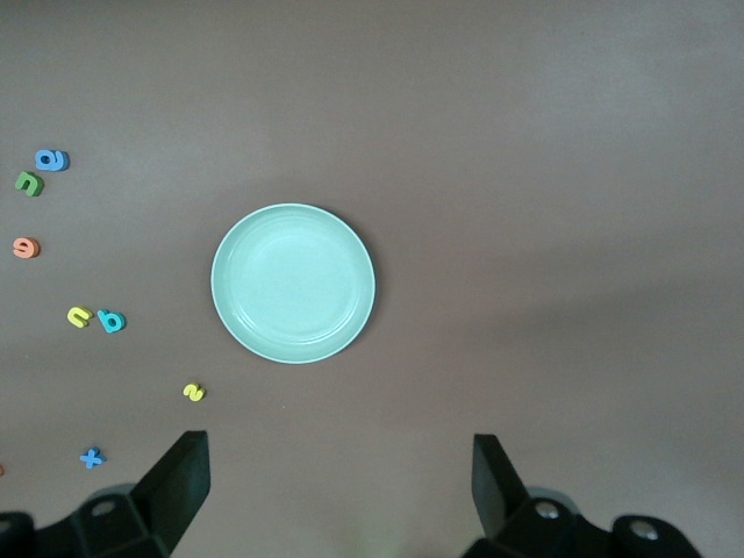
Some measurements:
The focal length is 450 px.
So how far away from us is the green plate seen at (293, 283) in this picture? Use a full sentence.
The scene depth at the green plate is 0.565 m.
lateral delta fingertips to the green plate
Use a full sentence.
I need to move sideways to line up with the green plate, and the move is 0.087 m left.
In the eye-in-hand camera, how far vertically is the green plate from the gripper's approach line? Use a full sentence.
In the tool frame, the green plate's up/down displacement from the approach line is 0.010 m up.
